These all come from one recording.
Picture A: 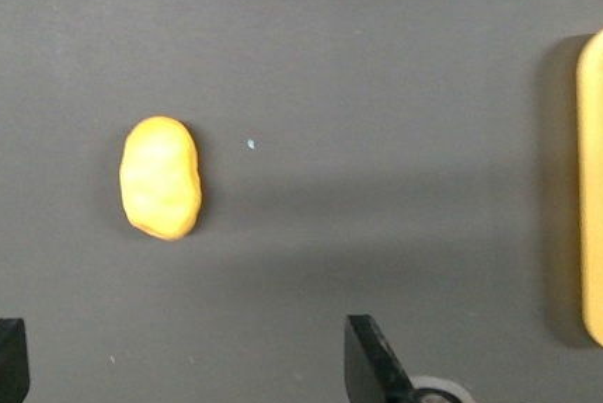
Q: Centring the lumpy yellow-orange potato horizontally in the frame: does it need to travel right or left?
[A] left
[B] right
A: [B]
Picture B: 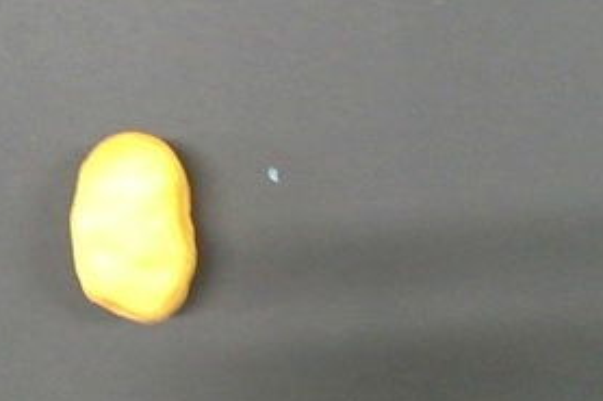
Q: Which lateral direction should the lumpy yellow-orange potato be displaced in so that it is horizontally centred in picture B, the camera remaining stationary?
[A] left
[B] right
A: [B]
